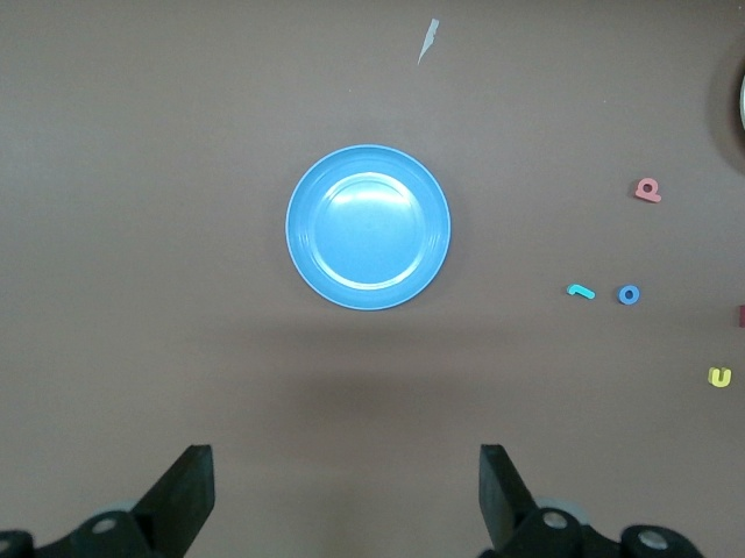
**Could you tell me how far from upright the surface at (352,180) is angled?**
84°.

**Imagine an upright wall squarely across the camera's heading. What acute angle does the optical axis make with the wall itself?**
6°.

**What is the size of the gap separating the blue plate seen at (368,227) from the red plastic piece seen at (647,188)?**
0.23 m.

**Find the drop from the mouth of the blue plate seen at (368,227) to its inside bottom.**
0.02 m.

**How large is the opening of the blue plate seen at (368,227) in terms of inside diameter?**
0.19 m.

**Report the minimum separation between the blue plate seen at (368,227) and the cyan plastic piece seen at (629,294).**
0.23 m.

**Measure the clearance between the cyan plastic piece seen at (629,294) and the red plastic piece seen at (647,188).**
0.10 m.

